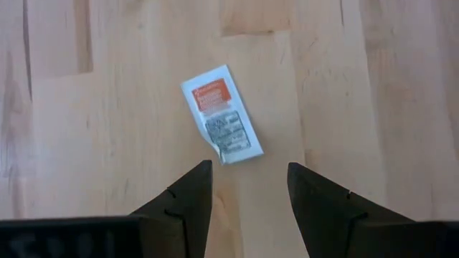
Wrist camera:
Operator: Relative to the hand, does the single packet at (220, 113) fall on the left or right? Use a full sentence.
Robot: The lateral correction needed for the single packet at (220, 113) is to the left.
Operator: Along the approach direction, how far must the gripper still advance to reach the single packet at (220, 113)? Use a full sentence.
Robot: The gripper's remaining advance to be level with the single packet at (220, 113) is 4.5 centimetres.
